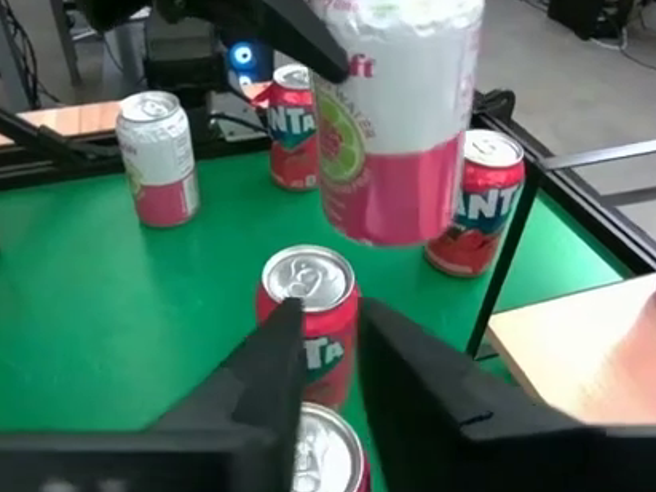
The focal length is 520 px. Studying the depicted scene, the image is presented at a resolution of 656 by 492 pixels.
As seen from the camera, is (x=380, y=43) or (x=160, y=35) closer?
(x=380, y=43)

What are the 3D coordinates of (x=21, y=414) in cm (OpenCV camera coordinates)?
(-21.9, 12.1, 35.7)

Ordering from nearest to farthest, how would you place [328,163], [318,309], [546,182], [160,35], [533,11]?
1. [328,163]
2. [318,309]
3. [160,35]
4. [546,182]
5. [533,11]

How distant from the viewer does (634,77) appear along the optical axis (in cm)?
273.7

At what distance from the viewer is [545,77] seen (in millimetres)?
2695

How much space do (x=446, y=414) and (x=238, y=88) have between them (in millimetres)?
699

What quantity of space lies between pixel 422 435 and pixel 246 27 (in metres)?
0.162

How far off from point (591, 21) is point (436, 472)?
3.595 metres

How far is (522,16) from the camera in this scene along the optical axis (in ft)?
11.015

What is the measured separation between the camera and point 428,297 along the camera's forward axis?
0.464m

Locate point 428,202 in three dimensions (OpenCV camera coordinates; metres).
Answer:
(0.041, -0.018, 0.218)

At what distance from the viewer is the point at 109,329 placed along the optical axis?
1.371ft

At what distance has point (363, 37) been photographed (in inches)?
6.78

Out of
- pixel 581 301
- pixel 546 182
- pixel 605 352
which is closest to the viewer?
pixel 605 352

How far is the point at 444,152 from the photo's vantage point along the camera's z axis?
0.207 m

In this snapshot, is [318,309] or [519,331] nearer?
[318,309]

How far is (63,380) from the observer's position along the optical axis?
1.247 ft

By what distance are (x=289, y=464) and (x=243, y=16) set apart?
0.529 ft

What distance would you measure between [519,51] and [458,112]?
309.2 cm

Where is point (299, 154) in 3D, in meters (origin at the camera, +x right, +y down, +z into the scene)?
(-0.030, -0.095, 0.535)

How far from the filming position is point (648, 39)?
3071mm

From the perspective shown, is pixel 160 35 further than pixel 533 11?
No

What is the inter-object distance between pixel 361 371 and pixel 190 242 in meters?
0.425
